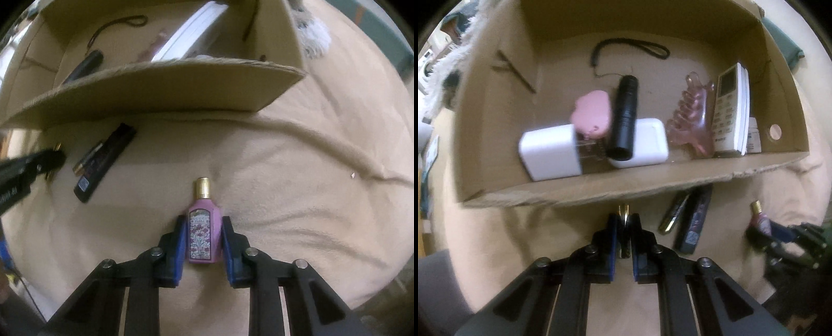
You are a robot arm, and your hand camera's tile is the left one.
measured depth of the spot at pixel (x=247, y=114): 13 cm.
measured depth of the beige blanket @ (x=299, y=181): 13 cm.
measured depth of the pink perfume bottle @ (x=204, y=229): 10 cm.
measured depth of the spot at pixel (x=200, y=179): 12 cm.
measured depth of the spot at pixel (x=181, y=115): 13 cm.
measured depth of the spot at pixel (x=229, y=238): 9 cm.
